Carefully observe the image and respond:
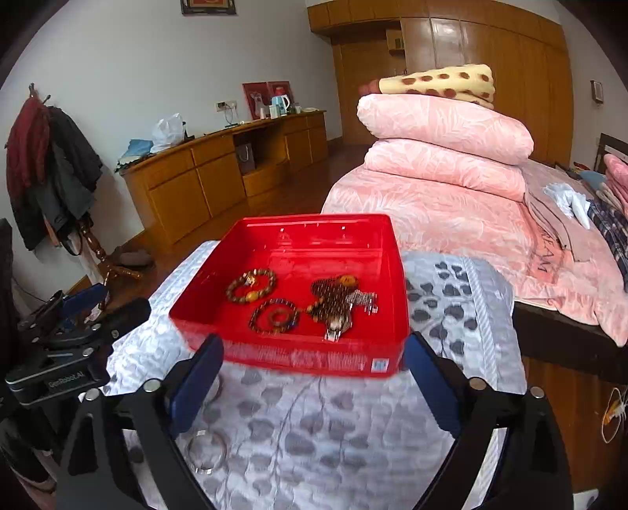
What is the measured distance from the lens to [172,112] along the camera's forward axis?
1435 millimetres

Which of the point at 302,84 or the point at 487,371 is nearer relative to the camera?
the point at 487,371

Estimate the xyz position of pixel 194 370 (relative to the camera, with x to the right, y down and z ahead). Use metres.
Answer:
(-0.045, 0.039, 0.077)

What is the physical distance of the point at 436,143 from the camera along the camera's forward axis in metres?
0.670

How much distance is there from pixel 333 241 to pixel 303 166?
2.295m

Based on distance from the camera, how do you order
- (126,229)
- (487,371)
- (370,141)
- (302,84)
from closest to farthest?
1. (487,371)
2. (126,229)
3. (302,84)
4. (370,141)

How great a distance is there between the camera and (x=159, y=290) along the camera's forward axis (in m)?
0.372

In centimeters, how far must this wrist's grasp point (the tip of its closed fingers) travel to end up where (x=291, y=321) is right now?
16.7

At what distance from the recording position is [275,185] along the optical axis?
2068mm

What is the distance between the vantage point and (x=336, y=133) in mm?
3567

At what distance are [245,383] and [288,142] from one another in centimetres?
231.7

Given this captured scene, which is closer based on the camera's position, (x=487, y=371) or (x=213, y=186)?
(x=487, y=371)

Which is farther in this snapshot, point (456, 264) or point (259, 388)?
point (456, 264)

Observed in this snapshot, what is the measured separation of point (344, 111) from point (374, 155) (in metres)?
3.424

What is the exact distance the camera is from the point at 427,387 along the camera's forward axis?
8.0cm

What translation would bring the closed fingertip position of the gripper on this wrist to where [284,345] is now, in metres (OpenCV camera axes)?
(-0.027, 0.031, 0.072)

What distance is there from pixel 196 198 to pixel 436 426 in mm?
1743

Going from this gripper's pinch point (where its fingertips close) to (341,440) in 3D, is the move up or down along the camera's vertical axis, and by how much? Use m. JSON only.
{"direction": "down", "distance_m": 0.119}

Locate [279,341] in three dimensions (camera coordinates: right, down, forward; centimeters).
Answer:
(-3.0, 6.4, 19.9)

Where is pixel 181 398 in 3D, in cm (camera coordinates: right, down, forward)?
(-4.5, 4.4, 6.4)

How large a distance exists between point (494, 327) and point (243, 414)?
1.009ft

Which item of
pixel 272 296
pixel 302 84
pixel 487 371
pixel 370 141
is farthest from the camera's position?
pixel 370 141

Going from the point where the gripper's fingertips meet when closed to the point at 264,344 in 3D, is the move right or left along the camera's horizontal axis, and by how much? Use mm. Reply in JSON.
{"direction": "left", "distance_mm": 46}

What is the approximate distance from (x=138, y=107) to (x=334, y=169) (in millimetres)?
2043

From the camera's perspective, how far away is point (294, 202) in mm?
1822

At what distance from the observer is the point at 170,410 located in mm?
58

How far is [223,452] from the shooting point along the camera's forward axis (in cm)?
16.8
